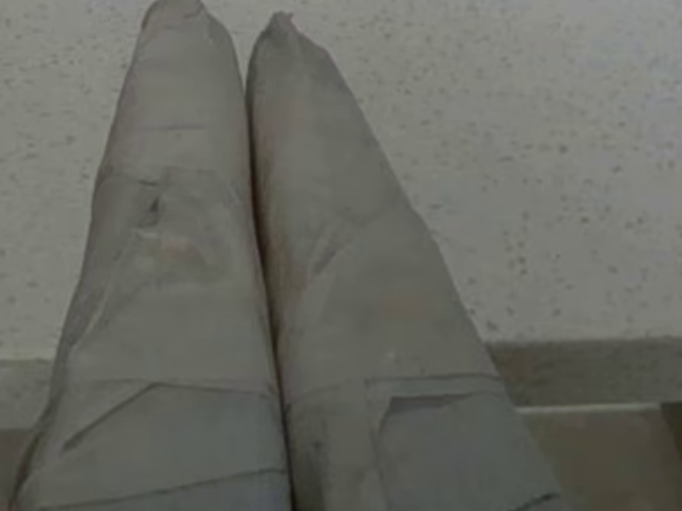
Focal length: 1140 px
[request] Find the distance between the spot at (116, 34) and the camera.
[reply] Around 0.467 meters
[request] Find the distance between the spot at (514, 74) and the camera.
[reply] Around 0.471 meters
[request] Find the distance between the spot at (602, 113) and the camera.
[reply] Around 0.460 meters
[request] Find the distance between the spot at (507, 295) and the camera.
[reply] Around 0.398 meters
